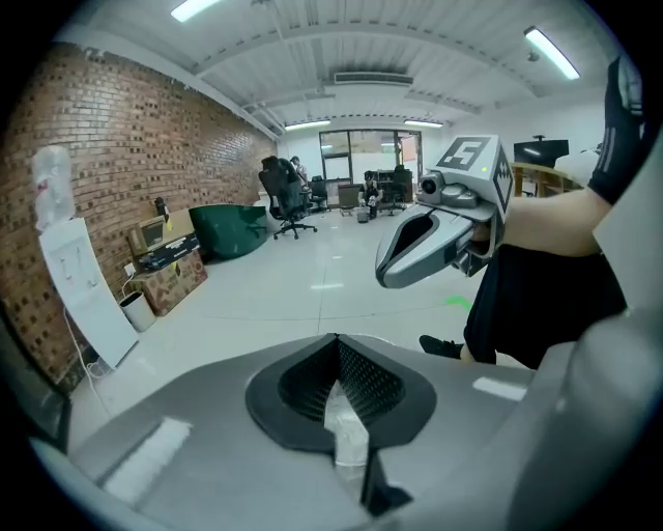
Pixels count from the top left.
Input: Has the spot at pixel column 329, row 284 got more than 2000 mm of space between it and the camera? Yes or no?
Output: No
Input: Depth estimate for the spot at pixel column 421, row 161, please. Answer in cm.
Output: About 399.2 cm
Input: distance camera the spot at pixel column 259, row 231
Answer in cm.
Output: About 207.5 cm
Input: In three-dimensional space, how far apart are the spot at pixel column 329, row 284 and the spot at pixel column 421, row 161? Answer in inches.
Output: About 202.4 in
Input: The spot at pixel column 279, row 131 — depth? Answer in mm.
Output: About 3580 mm
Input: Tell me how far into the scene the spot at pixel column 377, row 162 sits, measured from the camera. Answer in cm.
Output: About 428.9 cm
